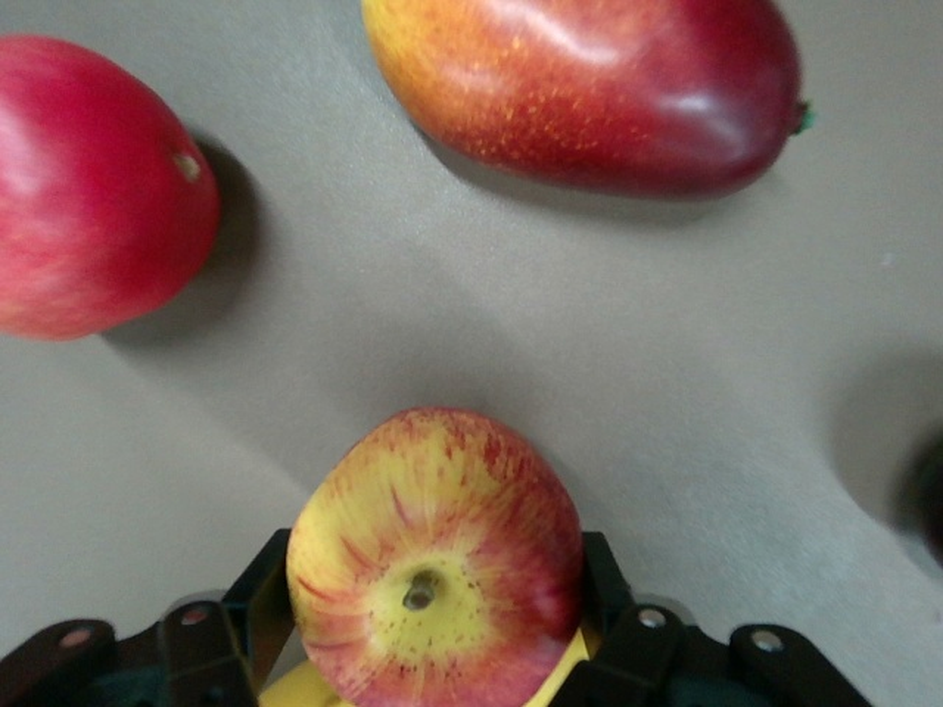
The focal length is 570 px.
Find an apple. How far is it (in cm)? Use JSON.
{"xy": [433, 563], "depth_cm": 12.3}
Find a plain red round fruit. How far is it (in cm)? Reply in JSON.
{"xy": [109, 195], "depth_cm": 13.7}
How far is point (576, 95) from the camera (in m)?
0.137
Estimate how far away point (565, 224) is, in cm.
19.0
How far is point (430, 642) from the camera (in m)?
0.125
